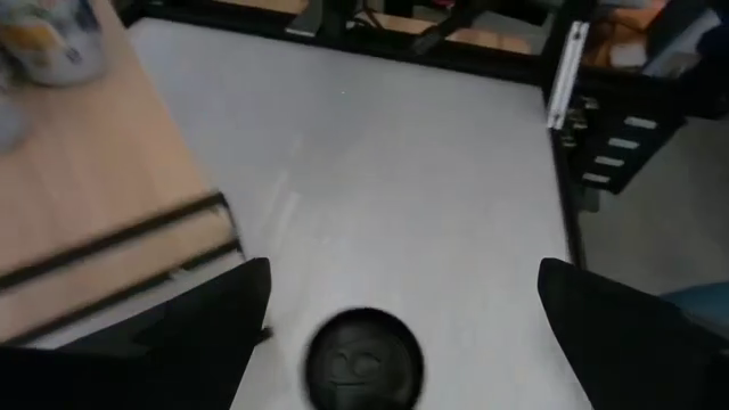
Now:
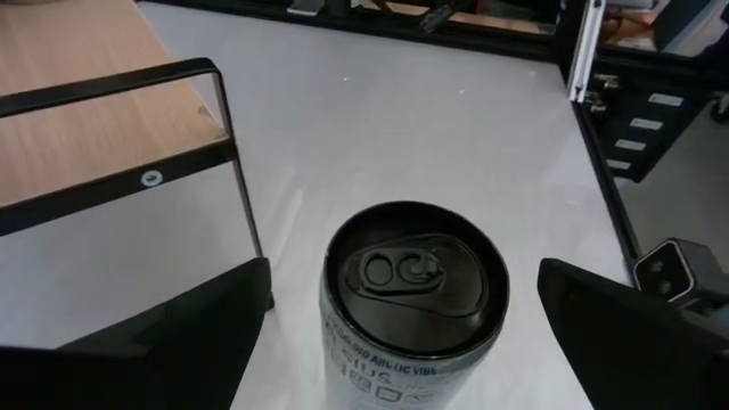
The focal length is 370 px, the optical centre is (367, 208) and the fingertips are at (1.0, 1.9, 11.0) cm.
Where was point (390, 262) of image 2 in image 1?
[347, 360]
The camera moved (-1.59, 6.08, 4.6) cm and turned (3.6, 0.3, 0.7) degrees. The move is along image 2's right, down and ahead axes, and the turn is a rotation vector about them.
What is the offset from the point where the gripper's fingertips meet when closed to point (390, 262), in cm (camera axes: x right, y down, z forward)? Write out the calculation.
In image 1: (347, 360)
Lens distortion: small
Corrected for the turn = (347, 360) rotated by (-3.6, -0.3, -0.7) degrees = (347, 388)
Disparity in y = 388 - 262 = 126 px
Pixels from centre = 388 - 208 = 180 px
Depth = (focal length · move down - pixels from centre · move ahead) / disparity = (370 · 6.08 - 180 · 4.6) / 126 = (2249.6 - 828) / 126 = 1421.6 / 126 = 11.3 cm
Right of the camera = (x - centre x) · depth / focal length = (390 - 367) · 11.3 / 370 = 0.7 cm
Down from the camera = (y - centre y) · depth / focal length = (262 - 208) · 11.3 / 370 = 1.6 cm
Offset = (right, down, depth) - fingertips = (0.7, 1.6, 11.3) - (1.0, 1.9, 11.0) = (-0.3, -0.3, 0.3) cm
Between the fingers? yes
